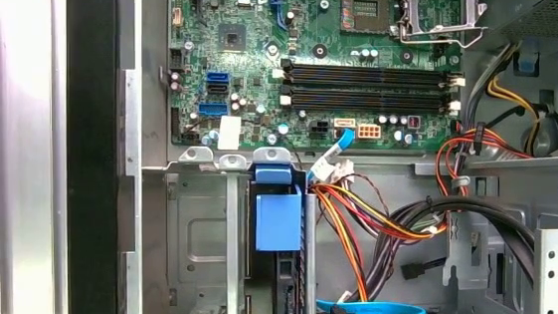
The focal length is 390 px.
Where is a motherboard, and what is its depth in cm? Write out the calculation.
Position in the image: (285, 44)
Edge pixels: (170, 43), (458, 45)
Span in pixels = √((458 - 170)² + (45 - 43)²) = 288 px
Real span ≈ 23.8 cm
Distance from the camera = focal length · real span / span in pixels = 390 · 23.8 / 288 = 32.2 cm
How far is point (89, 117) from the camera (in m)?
0.155
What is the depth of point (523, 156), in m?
0.302
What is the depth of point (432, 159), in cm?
34.8
